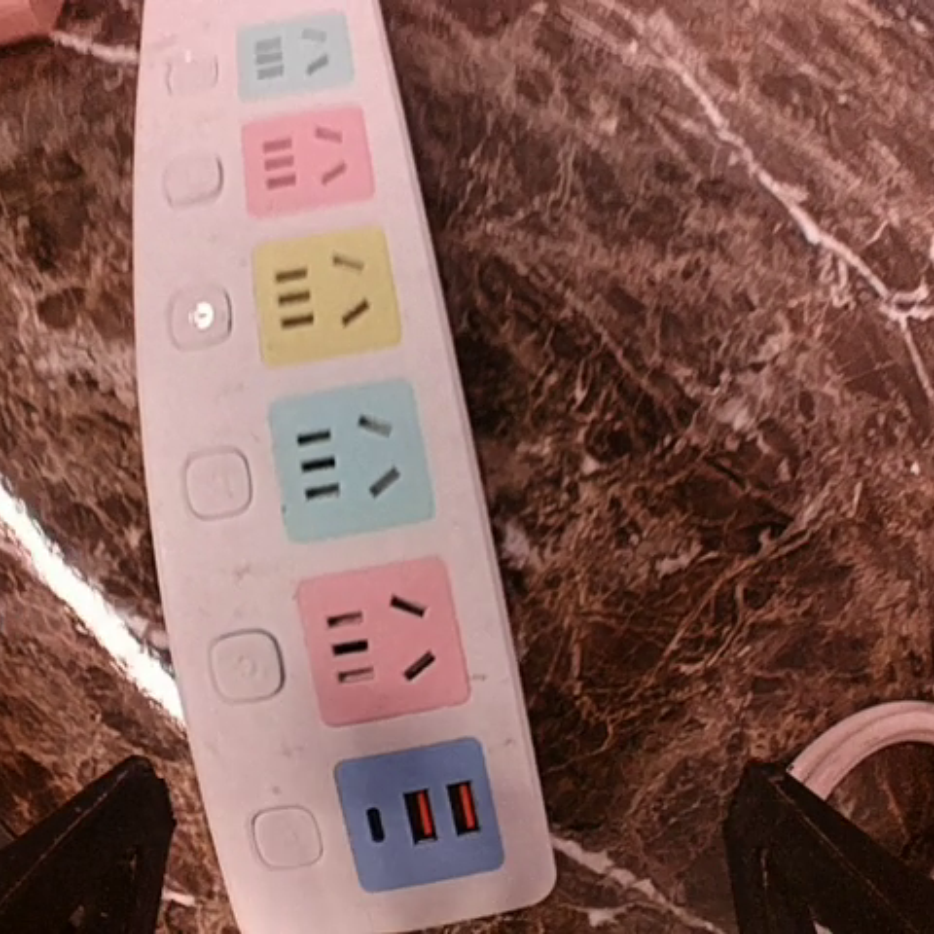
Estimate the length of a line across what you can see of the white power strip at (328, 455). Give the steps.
True size ≈ 7.6 cm
Endpoints: (150, 491), (468, 427)
Size in the image = √((468 - 150)² + (491 - 427)²) = 324 px
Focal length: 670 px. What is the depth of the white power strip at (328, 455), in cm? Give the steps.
Depth = focal length × true size / size in the image = 670 × 7.6 / 324 = 15.7 cm
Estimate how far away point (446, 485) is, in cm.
15.1
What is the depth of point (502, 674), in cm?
14.4
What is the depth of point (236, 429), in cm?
14.9
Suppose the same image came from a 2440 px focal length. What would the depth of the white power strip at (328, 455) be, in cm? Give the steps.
Depth = focal length × true size / size in the image = 2440 × 7.6 / 324 = 57.2 cm
